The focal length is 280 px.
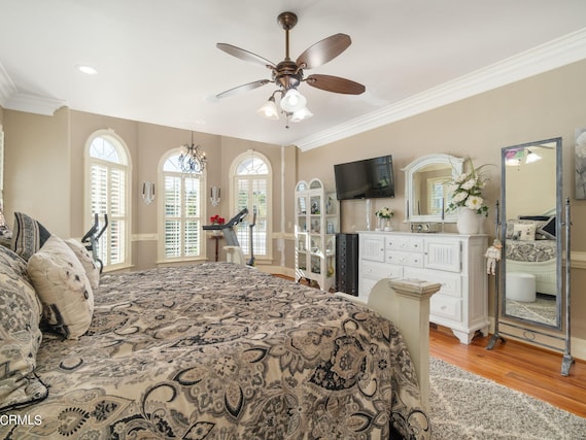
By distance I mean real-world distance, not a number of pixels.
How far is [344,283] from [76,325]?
368 cm

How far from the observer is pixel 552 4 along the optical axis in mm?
2176

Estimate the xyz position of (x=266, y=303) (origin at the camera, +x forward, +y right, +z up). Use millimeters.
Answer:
(1533, -149, -453)

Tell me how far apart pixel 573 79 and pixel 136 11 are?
147 inches

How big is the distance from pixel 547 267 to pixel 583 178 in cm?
82

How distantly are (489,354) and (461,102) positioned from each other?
2698 mm

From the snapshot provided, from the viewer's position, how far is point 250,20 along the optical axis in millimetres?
2206

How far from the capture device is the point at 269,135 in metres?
5.21

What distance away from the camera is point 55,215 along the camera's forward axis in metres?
3.61

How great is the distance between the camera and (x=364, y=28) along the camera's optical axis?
92.6 inches

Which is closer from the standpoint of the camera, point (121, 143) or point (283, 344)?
point (283, 344)

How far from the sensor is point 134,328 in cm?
118

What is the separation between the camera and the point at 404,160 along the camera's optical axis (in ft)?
13.1

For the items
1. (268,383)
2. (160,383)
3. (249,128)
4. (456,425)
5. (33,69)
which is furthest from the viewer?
(249,128)

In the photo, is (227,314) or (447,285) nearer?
(227,314)

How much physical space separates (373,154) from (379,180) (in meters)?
0.51

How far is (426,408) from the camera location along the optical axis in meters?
1.40

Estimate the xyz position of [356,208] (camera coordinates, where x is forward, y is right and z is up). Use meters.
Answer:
(4.76, 1.05, 0.19)

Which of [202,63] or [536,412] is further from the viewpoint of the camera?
[202,63]

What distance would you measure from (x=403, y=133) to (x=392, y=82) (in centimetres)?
86

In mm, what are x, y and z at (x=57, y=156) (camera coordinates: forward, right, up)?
(3626, -3158, 855)

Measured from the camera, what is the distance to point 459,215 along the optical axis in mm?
3123

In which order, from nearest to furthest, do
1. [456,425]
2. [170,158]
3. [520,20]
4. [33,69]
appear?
[456,425], [520,20], [33,69], [170,158]
